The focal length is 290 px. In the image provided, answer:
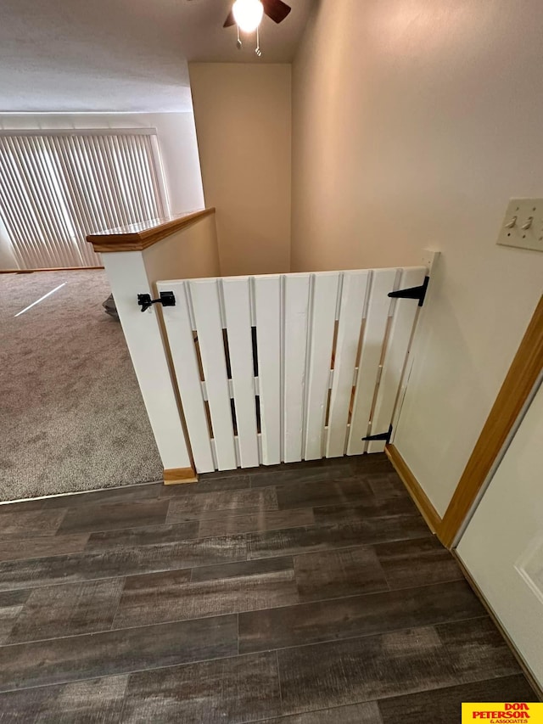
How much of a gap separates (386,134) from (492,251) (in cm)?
83

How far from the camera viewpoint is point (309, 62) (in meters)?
2.27

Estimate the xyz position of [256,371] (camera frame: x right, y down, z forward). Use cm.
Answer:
(-7, 4, 132)

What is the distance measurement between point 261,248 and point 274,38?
1.82 meters

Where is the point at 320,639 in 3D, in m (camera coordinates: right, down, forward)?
(0.16, 0.91, 0.94)

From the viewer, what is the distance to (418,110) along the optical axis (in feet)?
3.51

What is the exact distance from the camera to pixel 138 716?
81 cm

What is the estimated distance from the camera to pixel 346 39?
1553 mm

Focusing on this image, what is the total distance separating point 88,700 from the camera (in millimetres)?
842

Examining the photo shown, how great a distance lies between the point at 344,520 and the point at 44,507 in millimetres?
1390

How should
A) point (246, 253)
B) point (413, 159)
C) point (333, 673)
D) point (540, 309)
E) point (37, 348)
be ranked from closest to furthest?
point (540, 309), point (333, 673), point (413, 159), point (37, 348), point (246, 253)

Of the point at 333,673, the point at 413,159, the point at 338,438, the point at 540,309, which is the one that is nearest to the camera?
the point at 540,309

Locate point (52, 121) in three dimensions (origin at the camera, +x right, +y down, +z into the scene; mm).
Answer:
(-3671, -4019, 4816)

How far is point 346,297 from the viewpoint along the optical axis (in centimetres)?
109

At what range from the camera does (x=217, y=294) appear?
101 cm

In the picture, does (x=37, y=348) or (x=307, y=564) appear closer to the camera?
(x=307, y=564)

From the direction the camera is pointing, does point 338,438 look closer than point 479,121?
No

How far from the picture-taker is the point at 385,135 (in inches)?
51.0

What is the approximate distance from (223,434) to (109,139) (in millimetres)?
6013

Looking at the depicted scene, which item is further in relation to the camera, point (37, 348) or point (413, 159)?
point (37, 348)

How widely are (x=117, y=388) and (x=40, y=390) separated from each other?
0.58 meters

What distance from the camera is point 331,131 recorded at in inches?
75.6

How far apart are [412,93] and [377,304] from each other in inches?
31.6
